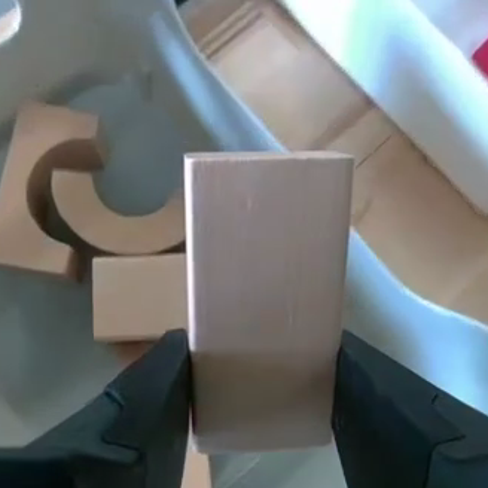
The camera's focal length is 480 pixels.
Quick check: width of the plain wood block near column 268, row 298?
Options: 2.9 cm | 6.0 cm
2.9 cm
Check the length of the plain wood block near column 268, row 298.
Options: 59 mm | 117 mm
59 mm
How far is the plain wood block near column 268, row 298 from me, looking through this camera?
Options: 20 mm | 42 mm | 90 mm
90 mm
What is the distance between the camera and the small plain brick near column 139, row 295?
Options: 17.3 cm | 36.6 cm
17.3 cm
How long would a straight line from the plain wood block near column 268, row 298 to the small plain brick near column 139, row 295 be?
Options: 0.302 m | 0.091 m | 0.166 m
0.091 m
